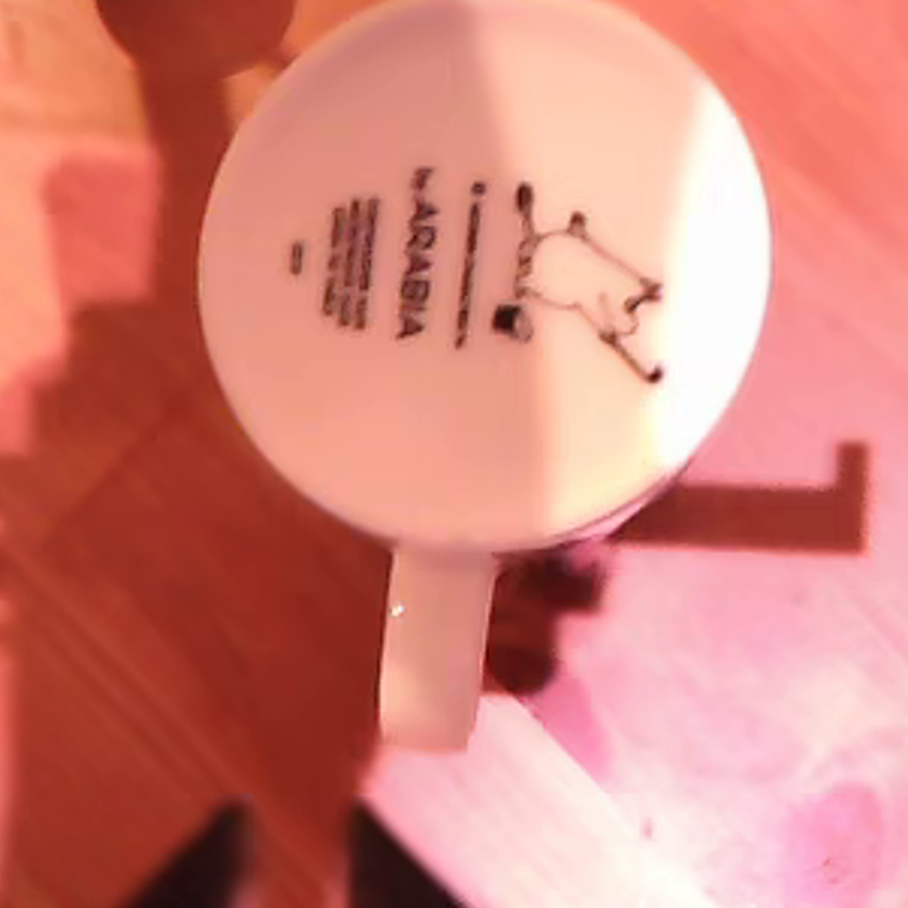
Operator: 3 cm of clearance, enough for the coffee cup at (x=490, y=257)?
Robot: No
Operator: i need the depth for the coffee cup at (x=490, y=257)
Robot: About 170 mm
